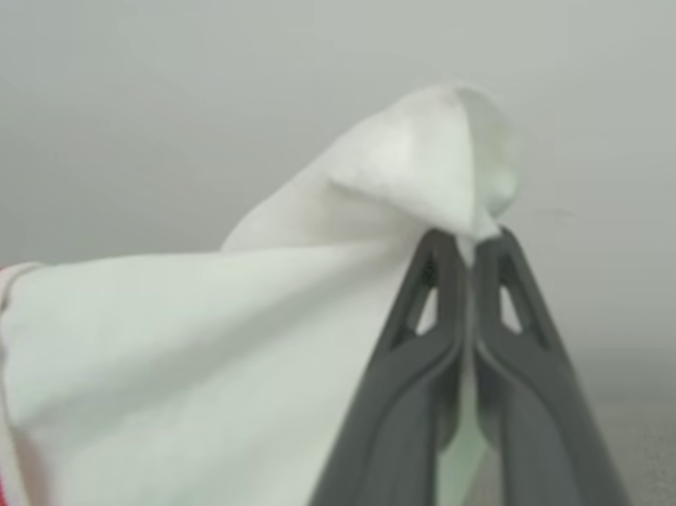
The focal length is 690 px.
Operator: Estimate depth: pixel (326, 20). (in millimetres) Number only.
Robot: 419
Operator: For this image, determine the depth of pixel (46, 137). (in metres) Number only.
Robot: 0.495
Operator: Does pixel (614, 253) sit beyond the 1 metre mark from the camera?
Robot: No
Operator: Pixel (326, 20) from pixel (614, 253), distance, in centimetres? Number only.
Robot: 27.5
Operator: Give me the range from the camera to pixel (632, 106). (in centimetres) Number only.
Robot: 42.5
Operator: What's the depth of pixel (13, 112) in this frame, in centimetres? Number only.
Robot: 48.6
